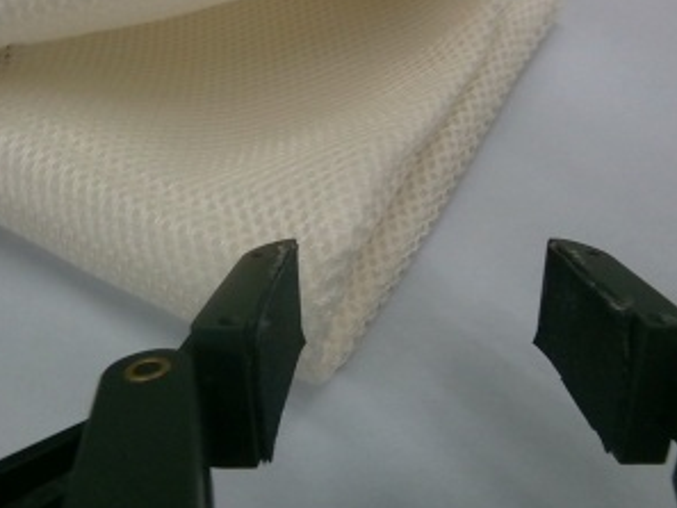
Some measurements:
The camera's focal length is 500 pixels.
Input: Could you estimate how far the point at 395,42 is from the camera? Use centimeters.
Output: 19.1 cm
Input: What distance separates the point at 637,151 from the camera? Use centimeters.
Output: 16.1 cm
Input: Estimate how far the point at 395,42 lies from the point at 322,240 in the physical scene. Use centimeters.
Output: 10.9 cm
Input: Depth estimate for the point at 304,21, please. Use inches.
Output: 8.2 in
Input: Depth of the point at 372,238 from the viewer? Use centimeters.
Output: 15.2 cm
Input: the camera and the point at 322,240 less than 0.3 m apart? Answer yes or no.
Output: yes
